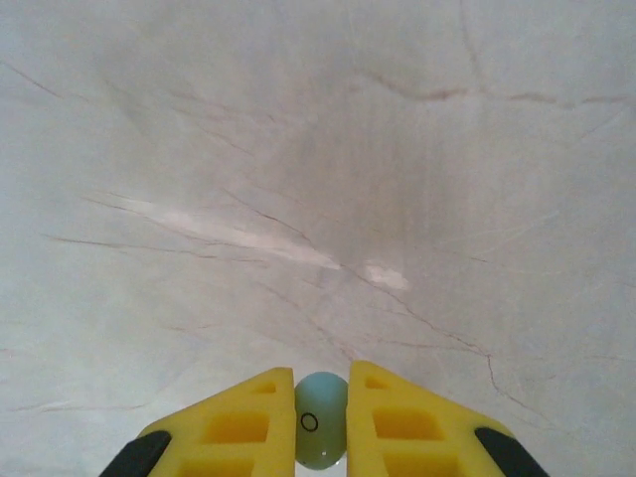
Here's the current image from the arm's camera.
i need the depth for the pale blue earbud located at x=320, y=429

~0.080 meters

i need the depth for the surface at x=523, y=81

~0.100 meters

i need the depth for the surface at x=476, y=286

~0.125 meters

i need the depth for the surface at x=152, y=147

~0.119 meters

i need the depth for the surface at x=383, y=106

~0.106 meters

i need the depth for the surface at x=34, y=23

~0.109 meters

